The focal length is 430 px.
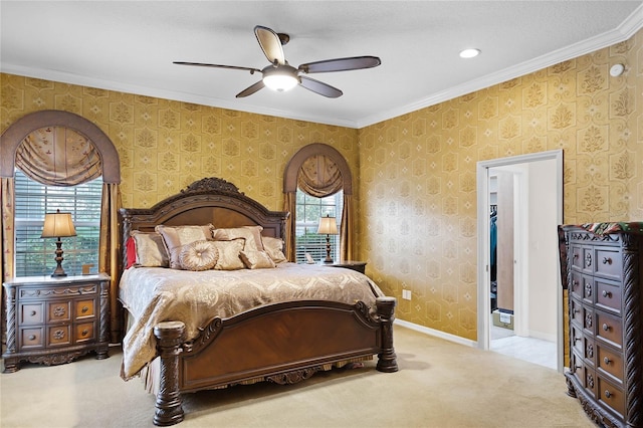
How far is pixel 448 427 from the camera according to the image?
2682 millimetres

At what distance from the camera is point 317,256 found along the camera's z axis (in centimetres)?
610

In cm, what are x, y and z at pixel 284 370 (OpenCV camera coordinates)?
(-28, 119, 327)

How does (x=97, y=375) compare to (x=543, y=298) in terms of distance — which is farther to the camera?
(x=543, y=298)

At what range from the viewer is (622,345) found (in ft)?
7.72

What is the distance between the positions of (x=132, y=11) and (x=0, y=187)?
2.28 m

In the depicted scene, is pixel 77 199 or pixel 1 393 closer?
pixel 1 393

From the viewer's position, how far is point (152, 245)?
4344mm

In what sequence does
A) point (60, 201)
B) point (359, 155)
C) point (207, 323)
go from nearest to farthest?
point (207, 323) < point (60, 201) < point (359, 155)

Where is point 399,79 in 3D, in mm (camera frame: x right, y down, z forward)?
(825, -1421, 4535)

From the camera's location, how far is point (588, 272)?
277 cm

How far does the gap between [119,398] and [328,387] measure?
1549 mm

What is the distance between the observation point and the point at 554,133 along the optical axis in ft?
12.7

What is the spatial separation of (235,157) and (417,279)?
274 centimetres

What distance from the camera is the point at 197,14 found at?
3.12 metres

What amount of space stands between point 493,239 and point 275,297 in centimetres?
405

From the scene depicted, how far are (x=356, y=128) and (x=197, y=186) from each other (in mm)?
2620

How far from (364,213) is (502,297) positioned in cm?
225

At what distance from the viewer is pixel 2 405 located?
9.82 feet

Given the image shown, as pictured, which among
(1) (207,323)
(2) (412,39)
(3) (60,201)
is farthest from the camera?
(3) (60,201)

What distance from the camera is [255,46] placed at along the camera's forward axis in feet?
12.1

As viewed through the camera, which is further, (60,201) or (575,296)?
(60,201)

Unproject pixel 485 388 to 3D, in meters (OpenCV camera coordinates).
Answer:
(1.29, 1.37, 3.36)
